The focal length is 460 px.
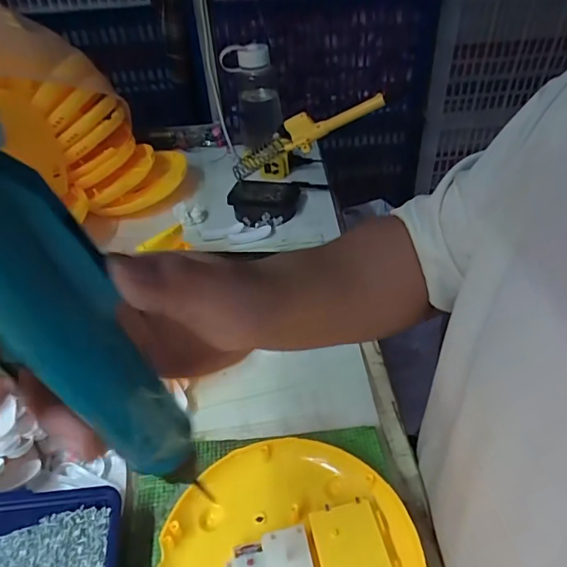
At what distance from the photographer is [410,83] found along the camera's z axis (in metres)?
1.56

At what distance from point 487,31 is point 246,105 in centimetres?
108.2

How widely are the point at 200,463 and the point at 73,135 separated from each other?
1.750ft

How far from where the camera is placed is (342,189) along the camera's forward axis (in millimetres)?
1759

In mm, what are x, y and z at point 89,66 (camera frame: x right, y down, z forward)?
(-300, -334, 717)

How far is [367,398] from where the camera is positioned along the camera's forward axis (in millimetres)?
469

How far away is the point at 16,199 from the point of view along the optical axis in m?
0.13

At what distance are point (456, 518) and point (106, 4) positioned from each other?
142.8 cm

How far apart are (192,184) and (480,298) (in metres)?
0.61

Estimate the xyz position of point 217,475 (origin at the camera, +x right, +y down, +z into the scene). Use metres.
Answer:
(-0.054, 0.157, 0.380)

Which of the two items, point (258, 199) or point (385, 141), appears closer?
point (258, 199)

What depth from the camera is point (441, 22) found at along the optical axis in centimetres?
145.2

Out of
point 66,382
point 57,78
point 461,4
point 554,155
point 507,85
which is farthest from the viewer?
point 507,85

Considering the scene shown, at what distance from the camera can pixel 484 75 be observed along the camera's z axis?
1546mm

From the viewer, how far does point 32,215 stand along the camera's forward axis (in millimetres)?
131

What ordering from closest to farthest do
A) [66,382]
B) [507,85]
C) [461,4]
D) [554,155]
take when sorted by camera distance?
[66,382]
[554,155]
[461,4]
[507,85]

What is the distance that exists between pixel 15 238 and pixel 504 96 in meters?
1.79

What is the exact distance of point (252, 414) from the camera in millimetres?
458

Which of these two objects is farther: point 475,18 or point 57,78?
point 475,18

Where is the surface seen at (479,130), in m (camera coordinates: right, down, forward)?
(0.690, -0.541, 1.637)

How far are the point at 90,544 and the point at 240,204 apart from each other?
49.3cm

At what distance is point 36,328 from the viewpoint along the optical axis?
15.3cm
